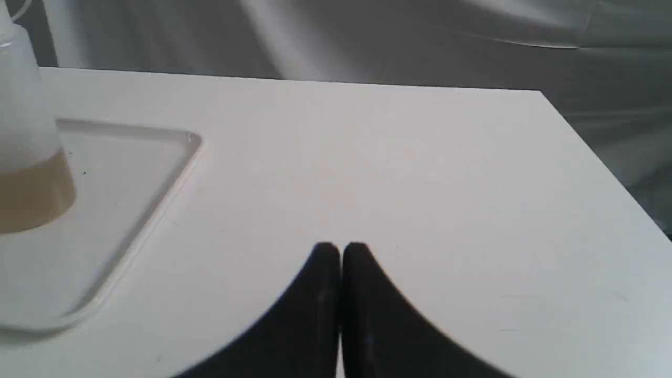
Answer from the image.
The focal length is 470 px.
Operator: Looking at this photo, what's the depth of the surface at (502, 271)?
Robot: Estimated at 14.8 in.
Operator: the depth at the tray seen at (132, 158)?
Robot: Approximately 18.1 in.
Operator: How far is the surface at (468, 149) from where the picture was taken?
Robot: Maybe 21.5 in.
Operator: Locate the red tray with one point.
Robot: I can't answer that: there isn't a red tray in the photo.
